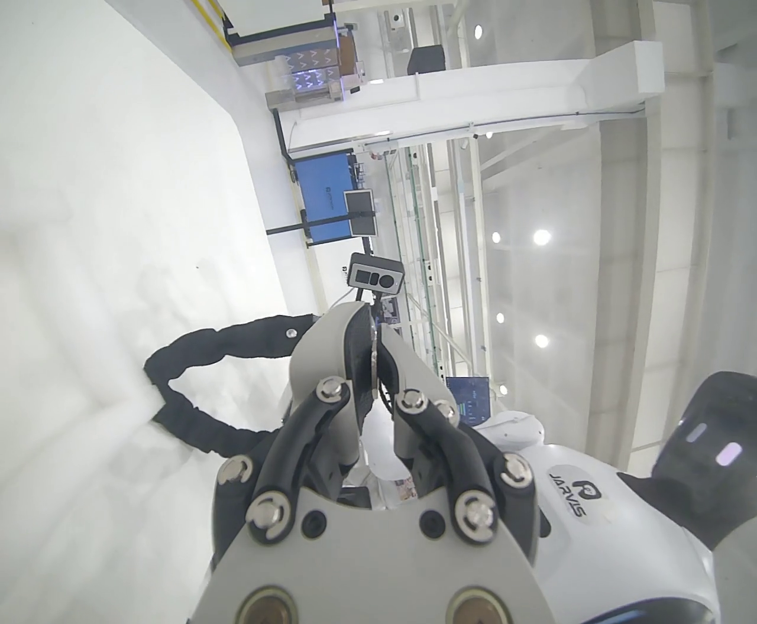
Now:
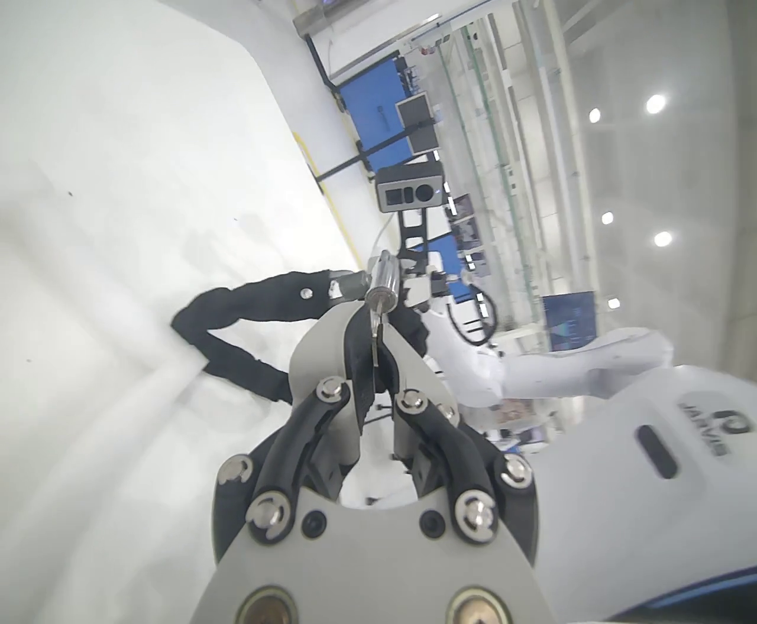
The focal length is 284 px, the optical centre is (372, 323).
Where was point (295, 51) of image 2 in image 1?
[262, 119]
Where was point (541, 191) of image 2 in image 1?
[452, 286]
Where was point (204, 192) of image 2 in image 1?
[176, 237]
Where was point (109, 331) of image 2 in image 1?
[72, 359]
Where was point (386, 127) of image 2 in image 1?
[330, 206]
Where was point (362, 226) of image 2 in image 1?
[295, 285]
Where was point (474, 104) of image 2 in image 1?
[406, 207]
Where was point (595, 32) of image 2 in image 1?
[503, 176]
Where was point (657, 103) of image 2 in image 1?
[543, 237]
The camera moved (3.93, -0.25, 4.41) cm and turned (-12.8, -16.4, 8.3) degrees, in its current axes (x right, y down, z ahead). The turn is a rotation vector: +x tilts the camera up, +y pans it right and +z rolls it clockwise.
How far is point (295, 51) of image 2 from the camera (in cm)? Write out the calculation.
Match in image 1: (262, 119)
Lens distortion: too large to triangulate
Estimated depth ≈ 312.5 cm
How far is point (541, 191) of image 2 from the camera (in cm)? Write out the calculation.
Match in image 1: (452, 286)
Lens distortion: small
With the camera's turn undone = (452, 286) rotated by (12.8, 16.4, -8.3) degrees = (547, 187)
Parallax in x = 547 - 541 = 6 px, too small to triangulate
Estimated depth ≈ 449.8 cm
